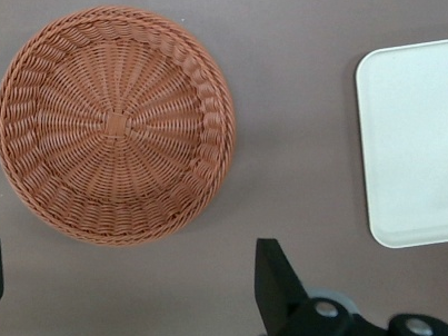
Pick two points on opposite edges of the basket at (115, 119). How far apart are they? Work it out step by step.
Physical span: about 28.9 cm
Edge pixels: (114, 7), (114, 244)
Apparent span = 244 - 7 = 237 px
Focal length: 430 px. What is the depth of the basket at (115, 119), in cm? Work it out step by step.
Depth = focal length * physical span / apparent span = 430 * 28.9 / 237 = 52.4 cm
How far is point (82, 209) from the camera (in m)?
0.562
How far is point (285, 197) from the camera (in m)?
0.577
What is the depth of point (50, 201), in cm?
55.1
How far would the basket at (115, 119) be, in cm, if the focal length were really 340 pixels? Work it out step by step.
Depth = focal length * physical span / apparent span = 340 * 28.9 / 237 = 41.5 cm
